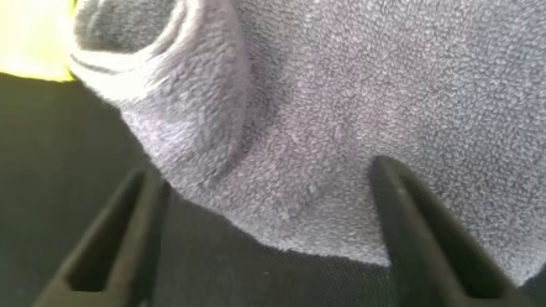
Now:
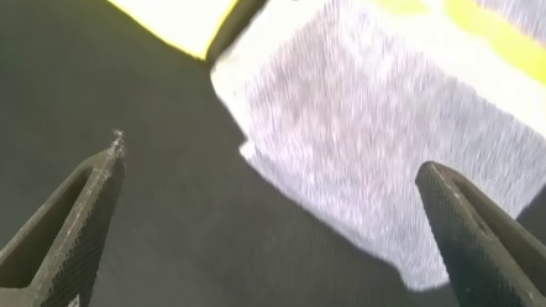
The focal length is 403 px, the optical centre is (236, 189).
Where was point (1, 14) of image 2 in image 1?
out of view
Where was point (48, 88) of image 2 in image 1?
out of view
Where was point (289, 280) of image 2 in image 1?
out of view
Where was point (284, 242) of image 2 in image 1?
[280, 272]
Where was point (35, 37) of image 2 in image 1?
out of view
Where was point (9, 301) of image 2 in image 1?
on the gripper
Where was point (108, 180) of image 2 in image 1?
on the gripper
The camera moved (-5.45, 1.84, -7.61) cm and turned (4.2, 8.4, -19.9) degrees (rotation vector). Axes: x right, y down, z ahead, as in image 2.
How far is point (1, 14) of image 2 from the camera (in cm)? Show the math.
Same point in image 1: out of view, so can't triangulate
Depth by eye ~ 24.9 cm
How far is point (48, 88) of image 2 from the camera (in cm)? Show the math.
Same point in image 1: out of view, so can't triangulate
Depth by eye ~ 25.4 cm
